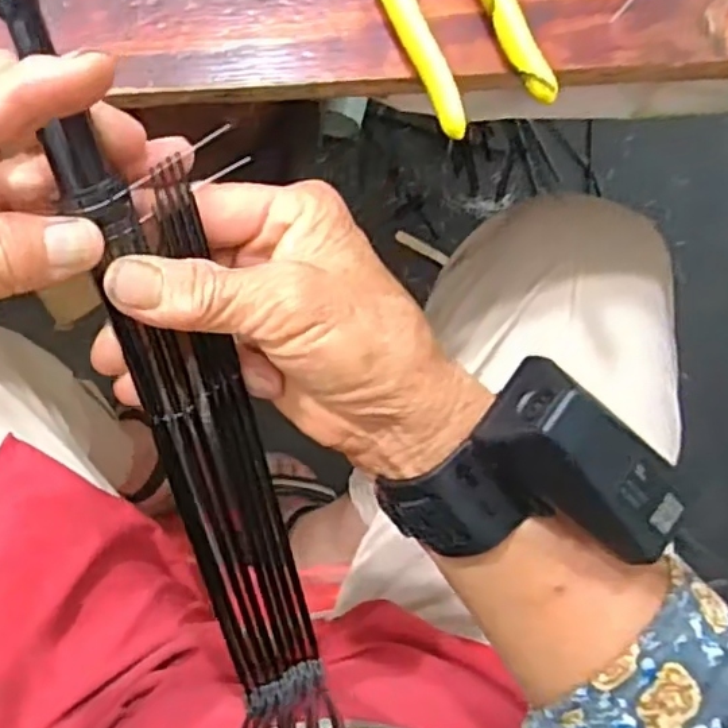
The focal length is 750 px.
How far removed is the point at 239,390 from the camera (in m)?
0.279

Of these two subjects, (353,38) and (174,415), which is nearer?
(174,415)

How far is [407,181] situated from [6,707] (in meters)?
0.845

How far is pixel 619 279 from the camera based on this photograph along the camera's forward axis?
18.63 inches

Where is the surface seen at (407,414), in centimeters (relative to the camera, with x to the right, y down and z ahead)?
(1.2, 1.7, 25.9)

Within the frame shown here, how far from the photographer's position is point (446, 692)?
372mm

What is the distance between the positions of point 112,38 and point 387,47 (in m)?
0.120

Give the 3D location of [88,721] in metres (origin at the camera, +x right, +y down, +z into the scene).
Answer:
(-0.151, 0.195, 0.390)

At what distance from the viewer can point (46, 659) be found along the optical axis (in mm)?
412

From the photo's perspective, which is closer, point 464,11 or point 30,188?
point 30,188

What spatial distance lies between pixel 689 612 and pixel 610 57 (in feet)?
0.738

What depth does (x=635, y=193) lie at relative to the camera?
3.632 feet

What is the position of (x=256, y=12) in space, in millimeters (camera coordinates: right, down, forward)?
(-49, -155, 330)

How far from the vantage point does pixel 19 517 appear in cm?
43.9

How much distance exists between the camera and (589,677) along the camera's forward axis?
0.910 feet

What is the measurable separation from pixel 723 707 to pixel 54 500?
0.355 metres

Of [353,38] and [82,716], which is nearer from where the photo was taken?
[353,38]

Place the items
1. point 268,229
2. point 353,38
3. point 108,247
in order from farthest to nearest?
point 353,38 → point 268,229 → point 108,247

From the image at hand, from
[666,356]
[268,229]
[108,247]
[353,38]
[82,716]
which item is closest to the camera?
[108,247]

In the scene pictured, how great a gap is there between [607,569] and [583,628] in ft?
0.071

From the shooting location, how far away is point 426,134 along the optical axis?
1.066 m

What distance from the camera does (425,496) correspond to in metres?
0.264

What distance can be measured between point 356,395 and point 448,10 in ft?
0.612
